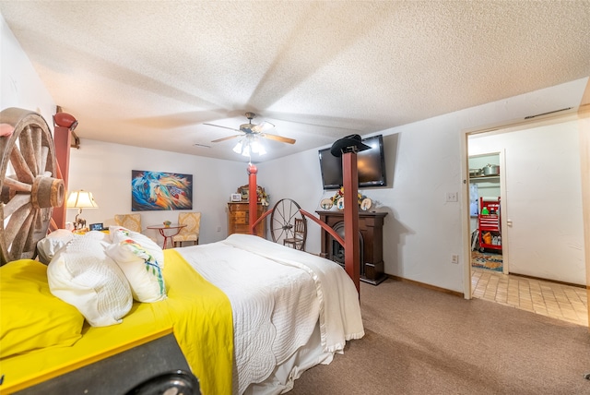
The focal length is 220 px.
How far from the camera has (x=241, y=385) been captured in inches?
45.1

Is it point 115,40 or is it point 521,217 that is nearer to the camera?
point 115,40

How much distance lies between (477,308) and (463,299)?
223mm

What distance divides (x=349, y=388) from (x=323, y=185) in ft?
10.4

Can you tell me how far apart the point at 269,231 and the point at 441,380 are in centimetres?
433

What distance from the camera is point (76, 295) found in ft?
2.84

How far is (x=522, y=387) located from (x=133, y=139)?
538 centimetres

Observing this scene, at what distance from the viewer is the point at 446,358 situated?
1617mm

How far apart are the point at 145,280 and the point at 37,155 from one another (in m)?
1.07

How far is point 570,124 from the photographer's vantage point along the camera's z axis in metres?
2.93

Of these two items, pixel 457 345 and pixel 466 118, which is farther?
pixel 466 118

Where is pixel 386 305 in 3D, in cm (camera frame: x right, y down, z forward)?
(103, 122, 242)

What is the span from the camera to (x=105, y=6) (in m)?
1.23

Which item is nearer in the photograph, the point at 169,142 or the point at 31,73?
the point at 31,73

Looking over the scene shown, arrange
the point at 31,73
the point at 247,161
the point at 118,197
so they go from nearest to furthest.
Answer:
the point at 31,73, the point at 118,197, the point at 247,161

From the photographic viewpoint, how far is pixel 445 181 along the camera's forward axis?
276 cm

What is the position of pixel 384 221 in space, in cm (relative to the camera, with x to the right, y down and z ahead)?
(141, 38, 337)

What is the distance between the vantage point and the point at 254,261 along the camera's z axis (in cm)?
186

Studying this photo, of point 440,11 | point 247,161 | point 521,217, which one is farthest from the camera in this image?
point 247,161

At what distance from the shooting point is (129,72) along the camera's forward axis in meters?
1.83

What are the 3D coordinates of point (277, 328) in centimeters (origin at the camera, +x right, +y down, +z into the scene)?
(-10, 79, 131)

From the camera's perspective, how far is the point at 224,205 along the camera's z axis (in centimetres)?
541

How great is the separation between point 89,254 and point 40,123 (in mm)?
911
